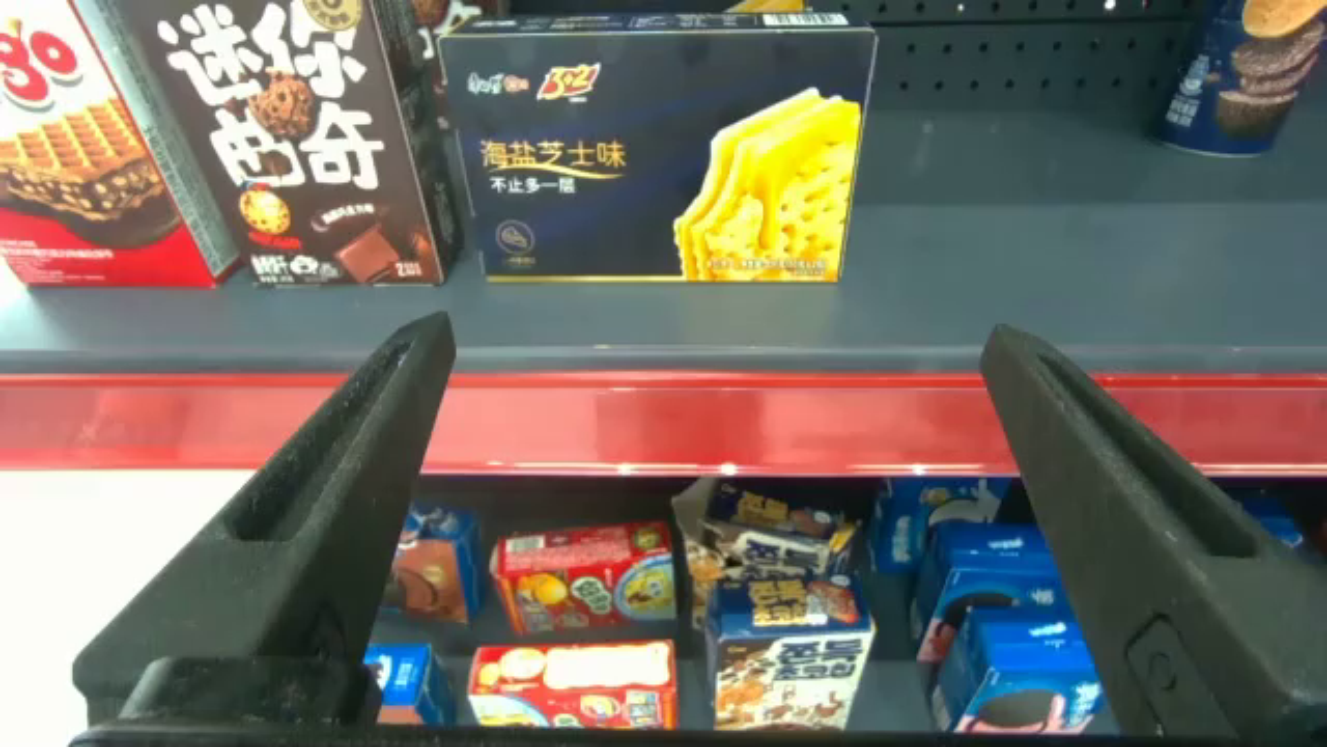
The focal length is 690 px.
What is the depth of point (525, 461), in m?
0.273
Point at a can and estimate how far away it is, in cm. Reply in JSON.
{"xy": [1251, 61], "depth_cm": 38.5}
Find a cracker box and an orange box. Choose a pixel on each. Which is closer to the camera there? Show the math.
Cracker box: at (596, 685), depth ≈ 49.3 cm
Orange box: at (577, 577), depth ≈ 55.9 cm
Comparison: 49.3 < 55.9
Closer to the camera: cracker box
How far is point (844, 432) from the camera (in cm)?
26.1
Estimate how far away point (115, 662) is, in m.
0.063
